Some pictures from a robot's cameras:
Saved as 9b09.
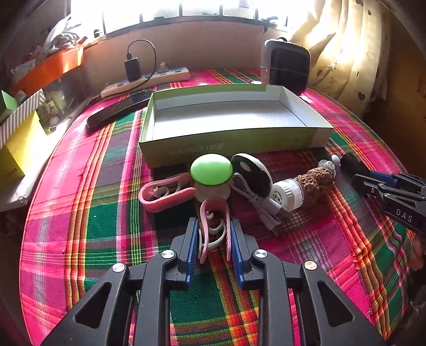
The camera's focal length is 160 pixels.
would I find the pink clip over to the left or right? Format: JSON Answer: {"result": "left"}
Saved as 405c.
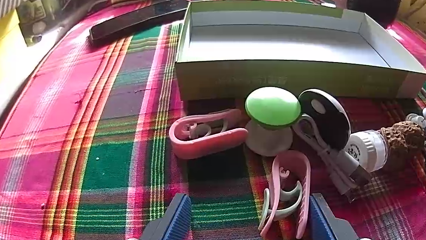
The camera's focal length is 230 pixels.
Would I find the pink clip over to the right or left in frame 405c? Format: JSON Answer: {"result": "right"}
